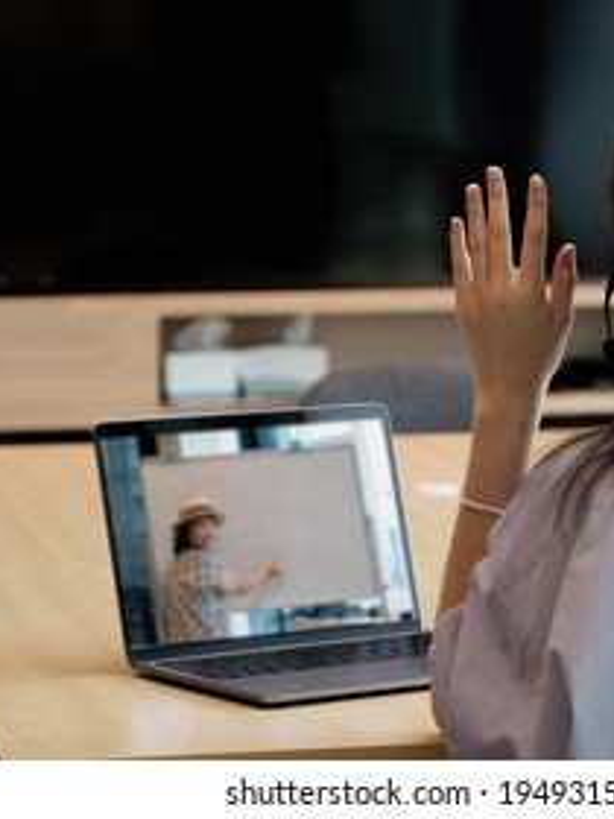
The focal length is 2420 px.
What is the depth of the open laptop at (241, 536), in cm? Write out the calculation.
Opposite edges: (109, 557), (412, 557)
Physical span ≈ 28.7 cm
Span in the image = 412 - 109 = 303 px
Distance = focal length × physical span / span in the image = 2420 × 28.7 / 303 = 229.2 cm
